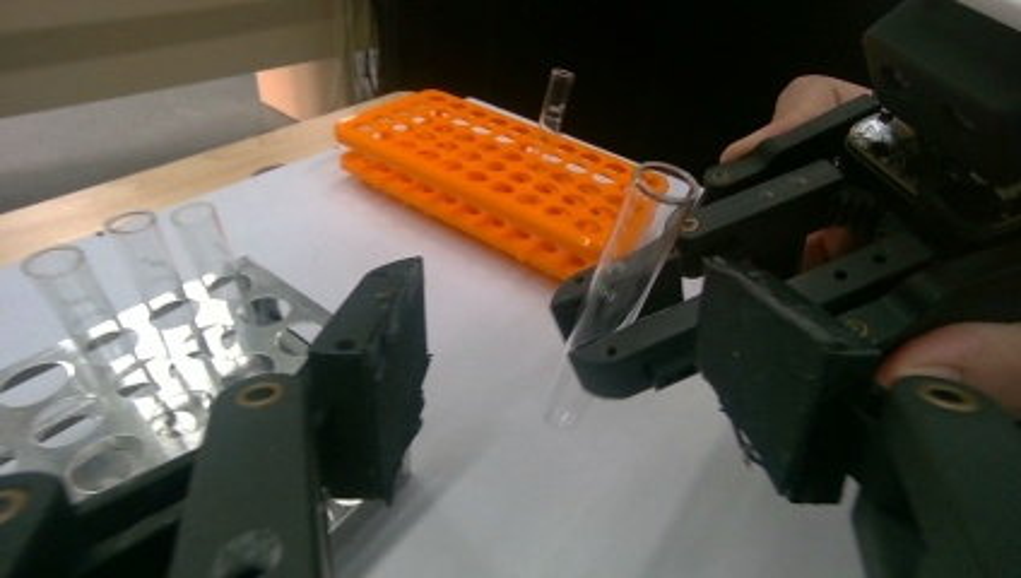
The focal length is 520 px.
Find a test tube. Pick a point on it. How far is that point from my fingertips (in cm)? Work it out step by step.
Where the fingertips would meet: pixel (556, 298), depth ≈ 11.2 cm
Test tube: pixel (661, 193), depth ≈ 11.9 cm
Forward = object depth - fingertip depth = 11.9 - 11.2 = 0.7 cm
Right of the fingertips ≈ 2.4 cm
Down from the fingertips ≈ -2.4 cm
Total distance = √(forward² + right² + down²) = √(0.7² + 2.4² + (-2.4)²) = 3.5 cm
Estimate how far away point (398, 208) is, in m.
0.41
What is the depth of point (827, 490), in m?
0.08
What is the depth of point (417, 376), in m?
0.10
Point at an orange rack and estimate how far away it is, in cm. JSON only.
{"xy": [516, 184], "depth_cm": 36.5}
